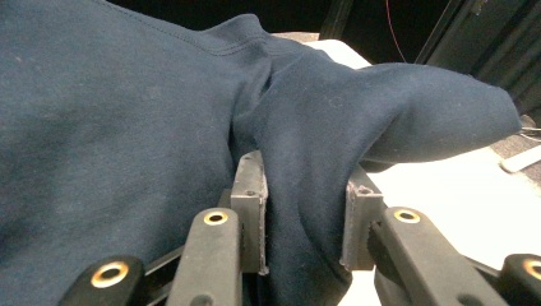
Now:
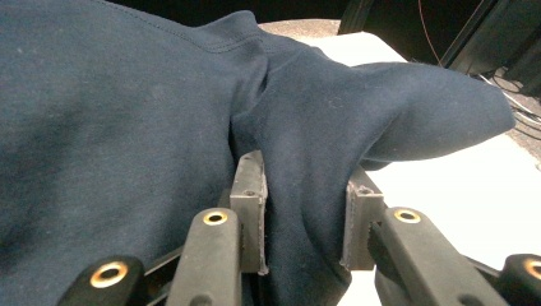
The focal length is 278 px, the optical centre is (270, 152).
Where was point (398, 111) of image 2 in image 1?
moved
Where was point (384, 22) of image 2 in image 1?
[360, 32]
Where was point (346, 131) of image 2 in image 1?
moved
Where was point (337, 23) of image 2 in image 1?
[316, 36]
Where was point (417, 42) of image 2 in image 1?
[391, 50]
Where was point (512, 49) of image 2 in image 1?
[477, 54]
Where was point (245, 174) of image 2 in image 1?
moved
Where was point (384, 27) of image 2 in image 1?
[360, 37]
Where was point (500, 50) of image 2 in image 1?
[467, 56]
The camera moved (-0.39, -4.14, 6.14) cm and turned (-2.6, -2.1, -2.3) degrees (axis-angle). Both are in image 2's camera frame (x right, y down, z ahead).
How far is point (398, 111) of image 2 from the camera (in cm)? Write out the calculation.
Same point in image 1: it moved, so can't triangulate
Depth by eye ≈ 7.7 cm
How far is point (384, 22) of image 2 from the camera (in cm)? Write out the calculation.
Same point in image 1: (360, 32)
Lens distortion: small
Corrected for the turn = (360, 32) rotated by (2.6, 2.1, 2.3) degrees = (379, 19)
Shift in x = 379 - 384 = -5 px, too small to triangulate
Depth by eye ≈ 139.4 cm
